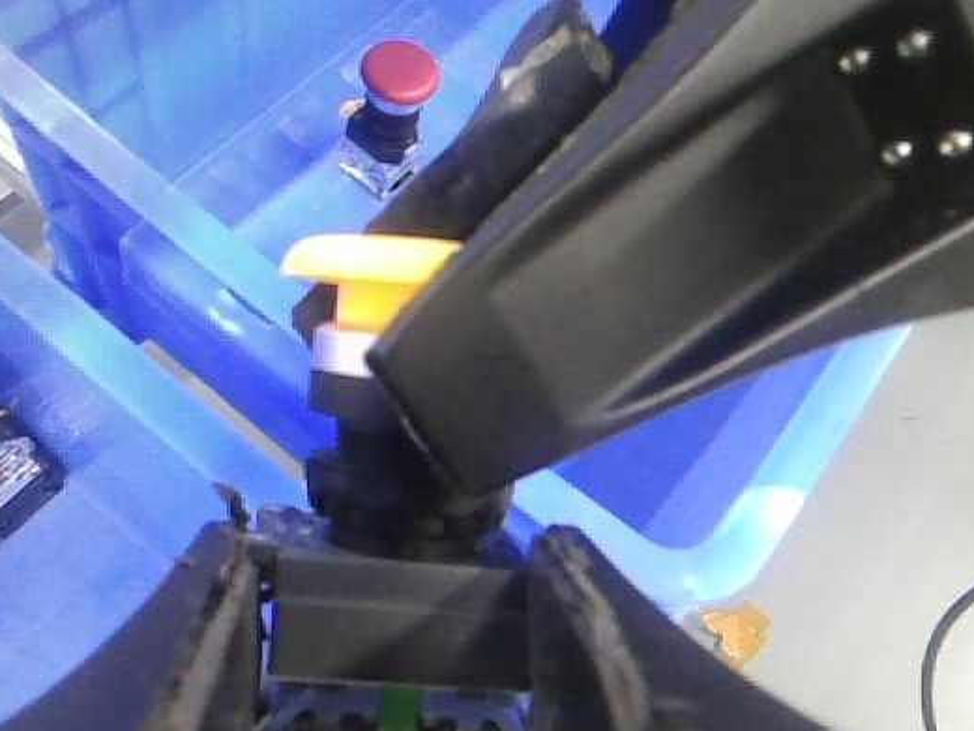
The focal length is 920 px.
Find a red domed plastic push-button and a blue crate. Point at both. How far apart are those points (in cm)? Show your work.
Red domed plastic push-button: at (398, 68), depth: about 43.6 cm
Blue crate: at (169, 100), depth: about 43.5 cm
Difference in the image plane: about 10.9 cm
Depth difference = 43.6 - 43.5 = 0.1 cm
Total distance = sqrt(difference in the image plane^2 + depth difference^2) = sqrt(10.9^2 + 0.1^2) = 10.9 cm
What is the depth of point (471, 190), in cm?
13.4
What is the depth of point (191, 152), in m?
0.479
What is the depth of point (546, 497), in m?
0.251
